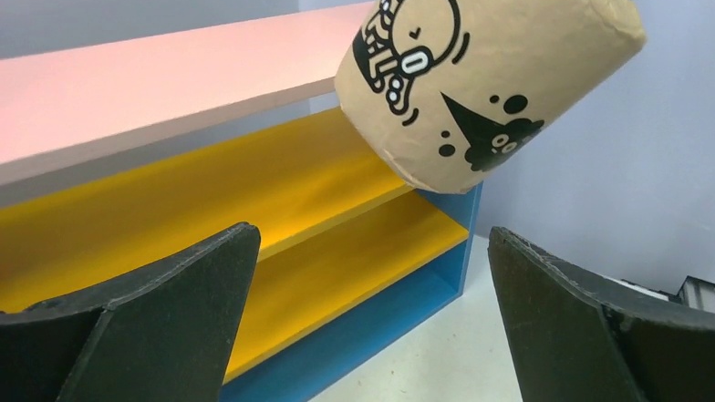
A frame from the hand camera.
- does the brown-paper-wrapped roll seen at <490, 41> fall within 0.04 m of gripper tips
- nope
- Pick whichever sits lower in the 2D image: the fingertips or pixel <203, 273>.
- pixel <203, 273>
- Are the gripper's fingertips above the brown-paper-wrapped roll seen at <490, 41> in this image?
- nope
